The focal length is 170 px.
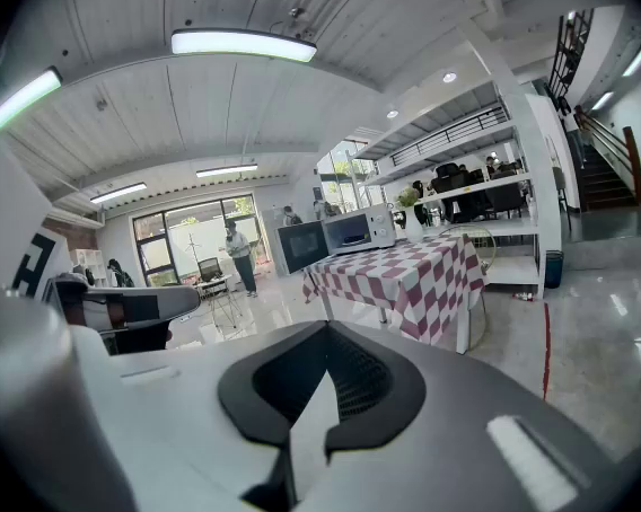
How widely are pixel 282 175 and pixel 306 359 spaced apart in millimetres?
5368

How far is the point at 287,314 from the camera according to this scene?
2.251 metres

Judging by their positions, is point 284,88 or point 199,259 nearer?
point 284,88

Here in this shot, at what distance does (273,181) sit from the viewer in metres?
4.575

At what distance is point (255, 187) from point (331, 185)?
7.159 feet

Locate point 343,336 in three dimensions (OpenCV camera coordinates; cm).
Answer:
(1.3, 4.6, 9.2)

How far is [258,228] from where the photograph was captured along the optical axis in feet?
14.250

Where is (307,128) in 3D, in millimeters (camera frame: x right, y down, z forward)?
(-270, -2373, 2682)

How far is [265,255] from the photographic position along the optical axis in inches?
171.73

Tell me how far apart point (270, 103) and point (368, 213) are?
231.1cm

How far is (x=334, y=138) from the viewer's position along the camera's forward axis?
2909 millimetres

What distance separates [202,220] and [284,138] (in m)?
2.935

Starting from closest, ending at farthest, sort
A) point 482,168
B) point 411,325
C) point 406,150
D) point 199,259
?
1. point 411,325
2. point 482,168
3. point 406,150
4. point 199,259

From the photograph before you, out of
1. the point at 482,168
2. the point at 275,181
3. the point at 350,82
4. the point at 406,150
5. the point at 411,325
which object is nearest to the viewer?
the point at 411,325

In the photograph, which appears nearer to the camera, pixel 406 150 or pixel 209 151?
pixel 406 150

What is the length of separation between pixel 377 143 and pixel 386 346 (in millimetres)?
2314

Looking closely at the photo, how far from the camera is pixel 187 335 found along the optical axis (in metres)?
2.046

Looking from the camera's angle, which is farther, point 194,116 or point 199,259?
point 199,259

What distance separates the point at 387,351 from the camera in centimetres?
7.1

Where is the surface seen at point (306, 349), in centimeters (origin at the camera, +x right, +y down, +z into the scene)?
(-0.8, 5.2, 9.0)

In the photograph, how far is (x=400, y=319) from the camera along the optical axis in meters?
0.434

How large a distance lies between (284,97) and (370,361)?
2842 millimetres

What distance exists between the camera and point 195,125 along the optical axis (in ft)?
5.741
